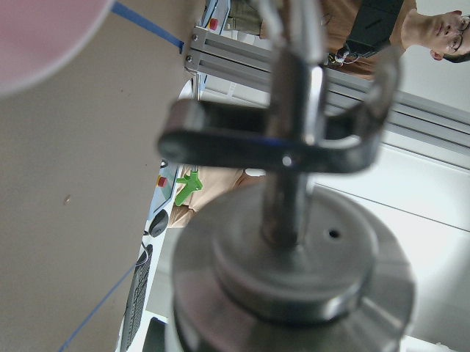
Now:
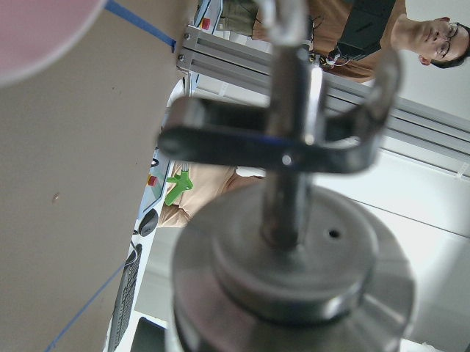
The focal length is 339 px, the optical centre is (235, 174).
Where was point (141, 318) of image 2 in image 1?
[152, 318]
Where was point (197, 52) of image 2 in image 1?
[205, 53]
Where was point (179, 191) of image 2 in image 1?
[189, 192]
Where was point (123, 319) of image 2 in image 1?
[135, 319]
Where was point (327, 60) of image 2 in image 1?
[336, 58]
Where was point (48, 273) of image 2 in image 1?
[61, 275]
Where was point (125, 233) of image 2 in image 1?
[136, 234]
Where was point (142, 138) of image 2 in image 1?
[151, 140]
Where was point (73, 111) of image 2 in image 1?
[83, 114]
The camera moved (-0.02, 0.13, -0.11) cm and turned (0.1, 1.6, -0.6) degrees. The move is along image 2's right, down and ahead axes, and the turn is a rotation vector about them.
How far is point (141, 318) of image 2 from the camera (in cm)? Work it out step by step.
Same point in image 1: (152, 318)
Lens distortion: small
Without the rotation = (152, 318) rotated by (-0.1, -1.6, 0.6) degrees = (140, 319)
Parallax in x = 140 - 141 = -1 px, too small to triangulate
Estimated depth ≈ 80.8 cm
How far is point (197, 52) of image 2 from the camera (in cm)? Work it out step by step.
Same point in image 1: (205, 53)
Lens distortion: small
Without the rotation = (205, 53) rotated by (-0.1, -1.6, 0.6) degrees = (197, 53)
Parallax in y = 53 - 52 = 1 px, too small to triangulate
Estimated depth ≈ 52.5 cm
